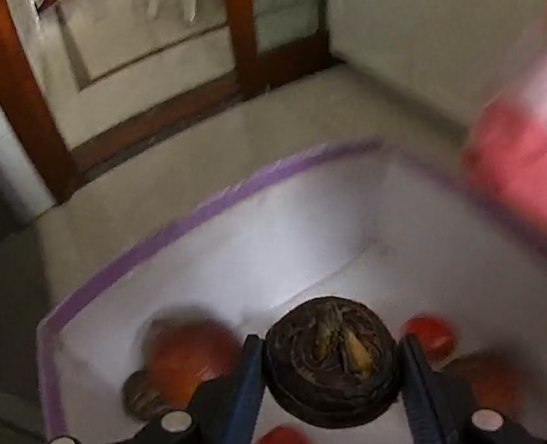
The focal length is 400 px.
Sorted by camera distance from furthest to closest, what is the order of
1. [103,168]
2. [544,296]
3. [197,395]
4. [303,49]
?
1. [303,49]
2. [103,168]
3. [544,296]
4. [197,395]

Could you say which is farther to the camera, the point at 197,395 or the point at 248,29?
the point at 248,29

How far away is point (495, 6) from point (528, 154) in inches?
32.06

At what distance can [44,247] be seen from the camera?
41.03 inches

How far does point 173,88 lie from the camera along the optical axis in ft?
4.912

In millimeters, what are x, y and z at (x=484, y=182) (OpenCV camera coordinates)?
(80, -16, 137)

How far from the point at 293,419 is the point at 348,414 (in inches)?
6.62

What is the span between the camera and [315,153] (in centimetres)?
23.6

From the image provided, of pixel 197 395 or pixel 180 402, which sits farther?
pixel 180 402

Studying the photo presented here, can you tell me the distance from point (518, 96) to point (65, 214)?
1.238 metres

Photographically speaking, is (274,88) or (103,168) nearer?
(103,168)

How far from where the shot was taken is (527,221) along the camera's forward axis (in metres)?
0.123

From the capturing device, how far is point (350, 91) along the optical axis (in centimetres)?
132.2

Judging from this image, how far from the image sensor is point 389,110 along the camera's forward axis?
122.3cm

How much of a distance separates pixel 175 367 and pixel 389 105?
1.209m

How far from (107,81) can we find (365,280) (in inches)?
69.28

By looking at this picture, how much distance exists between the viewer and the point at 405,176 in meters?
0.242

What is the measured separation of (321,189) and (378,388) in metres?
0.175

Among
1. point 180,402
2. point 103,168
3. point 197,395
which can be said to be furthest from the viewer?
point 103,168

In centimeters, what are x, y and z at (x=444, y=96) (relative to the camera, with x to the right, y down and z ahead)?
(45.7, -35.2, 98.2)

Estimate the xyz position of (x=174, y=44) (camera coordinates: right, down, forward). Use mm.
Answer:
(-517, -878, 1810)

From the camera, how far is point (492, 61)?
0.776 m

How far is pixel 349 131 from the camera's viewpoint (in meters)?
1.171
